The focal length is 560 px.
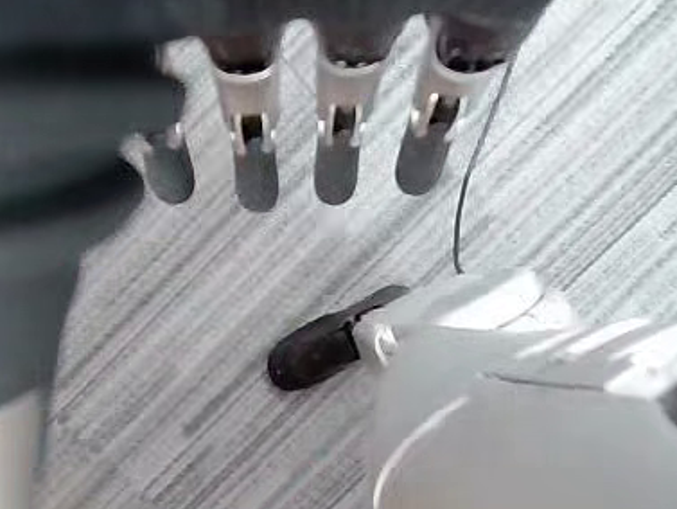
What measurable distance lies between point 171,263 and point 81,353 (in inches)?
5.63

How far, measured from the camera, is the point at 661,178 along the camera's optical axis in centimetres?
71.8

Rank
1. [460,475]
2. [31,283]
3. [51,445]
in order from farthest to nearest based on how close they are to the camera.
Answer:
[51,445]
[460,475]
[31,283]

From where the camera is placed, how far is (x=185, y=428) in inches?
24.03

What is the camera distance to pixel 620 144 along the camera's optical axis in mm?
699

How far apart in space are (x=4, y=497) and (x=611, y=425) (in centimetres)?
19.1

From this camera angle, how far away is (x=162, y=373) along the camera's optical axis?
1.990 ft

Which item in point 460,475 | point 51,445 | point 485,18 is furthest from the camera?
point 51,445

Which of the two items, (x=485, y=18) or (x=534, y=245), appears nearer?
(x=485, y=18)

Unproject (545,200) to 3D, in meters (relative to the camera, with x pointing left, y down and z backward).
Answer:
(-0.214, -0.052, -0.679)

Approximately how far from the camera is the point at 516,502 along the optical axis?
204 millimetres

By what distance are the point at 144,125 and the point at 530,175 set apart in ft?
2.117

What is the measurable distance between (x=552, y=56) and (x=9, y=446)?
0.701m

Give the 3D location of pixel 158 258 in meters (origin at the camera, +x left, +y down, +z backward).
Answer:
(0.195, 0.002, -0.607)

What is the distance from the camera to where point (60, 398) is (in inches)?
22.83

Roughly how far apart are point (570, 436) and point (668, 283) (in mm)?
594

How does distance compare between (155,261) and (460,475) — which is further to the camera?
(155,261)

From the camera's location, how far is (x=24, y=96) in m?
0.049

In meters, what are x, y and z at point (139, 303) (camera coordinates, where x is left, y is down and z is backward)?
(0.218, 0.051, -0.602)

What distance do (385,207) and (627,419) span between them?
470 mm

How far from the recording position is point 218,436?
0.619m

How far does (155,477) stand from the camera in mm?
601

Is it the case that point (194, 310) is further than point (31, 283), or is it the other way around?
point (194, 310)
